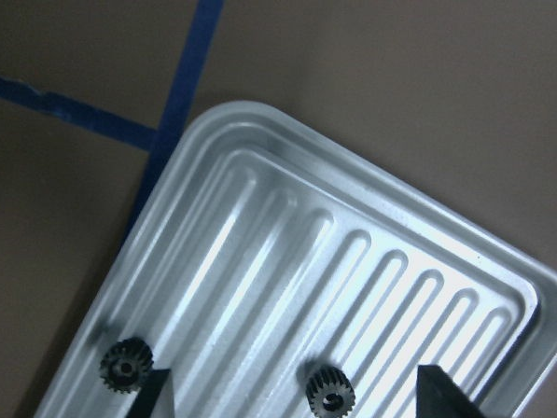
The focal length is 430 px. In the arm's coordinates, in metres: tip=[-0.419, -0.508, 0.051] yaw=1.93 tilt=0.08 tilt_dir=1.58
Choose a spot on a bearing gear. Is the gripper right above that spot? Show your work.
Bearing gear: at (329, 392)
Spot straight below the gripper: (279, 336)
Offset right in the image ~ 0.022 m
Offset up in the image ~ -0.025 m
Image right, in the arm's axes = (cos(yaw), sin(yaw)) = (cos(1.93), sin(1.93)) = (-0.352, 0.936)
Image up, in the arm's axes = (-sin(yaw), cos(yaw)) = (-0.936, -0.352)
Move = offset right * image right + offset up * image up = 0.022 * (-0.352, 0.936) + (-0.025) * (-0.936, -0.352) = (0.016, 0.029) m
Target = tip + move = (-0.419, -0.508) + (0.016, 0.029) = (-0.403, -0.479) m
Length of the move = sqrt(0.016**2 + 0.029**2) = 0.033 m
Lined up (within 0.02 m)? 0.033 >= 0.02, so no
